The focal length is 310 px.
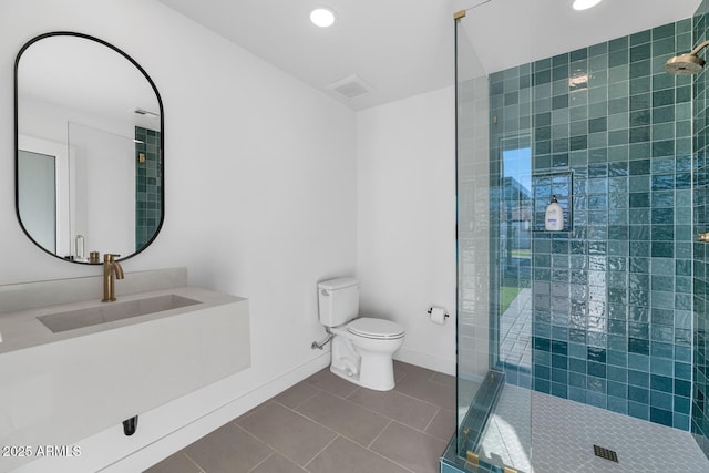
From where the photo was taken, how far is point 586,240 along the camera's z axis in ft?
7.03

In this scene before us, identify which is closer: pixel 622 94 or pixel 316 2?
pixel 316 2

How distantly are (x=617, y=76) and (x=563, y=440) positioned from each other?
2.30 metres

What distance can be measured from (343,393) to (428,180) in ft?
6.19

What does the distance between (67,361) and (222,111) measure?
1.56 m

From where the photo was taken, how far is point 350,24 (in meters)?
1.83

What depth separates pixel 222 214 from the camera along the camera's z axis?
6.43ft

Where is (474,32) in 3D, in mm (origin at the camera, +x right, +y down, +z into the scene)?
(647, -1098, 1659)

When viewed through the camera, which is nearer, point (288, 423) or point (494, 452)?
point (494, 452)

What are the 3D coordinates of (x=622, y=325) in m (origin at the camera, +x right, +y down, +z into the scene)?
(1.77, 0.59, 2.04)

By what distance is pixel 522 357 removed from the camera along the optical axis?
201cm

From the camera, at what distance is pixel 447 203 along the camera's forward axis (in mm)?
2648

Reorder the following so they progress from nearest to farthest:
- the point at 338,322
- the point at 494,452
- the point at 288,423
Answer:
the point at 494,452 → the point at 288,423 → the point at 338,322

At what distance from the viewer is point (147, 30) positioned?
5.30ft

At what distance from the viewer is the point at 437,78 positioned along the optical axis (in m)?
2.48

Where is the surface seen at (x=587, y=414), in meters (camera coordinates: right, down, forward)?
(1.53, 1.17, 2.02)

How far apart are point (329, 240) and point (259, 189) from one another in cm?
86

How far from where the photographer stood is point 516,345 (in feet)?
6.34

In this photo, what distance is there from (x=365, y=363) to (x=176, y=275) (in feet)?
4.94

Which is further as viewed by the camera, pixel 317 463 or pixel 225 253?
pixel 225 253

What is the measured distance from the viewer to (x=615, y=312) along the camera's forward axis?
205 centimetres

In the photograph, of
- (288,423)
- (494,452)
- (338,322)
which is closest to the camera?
(494,452)

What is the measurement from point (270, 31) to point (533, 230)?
2.27 meters
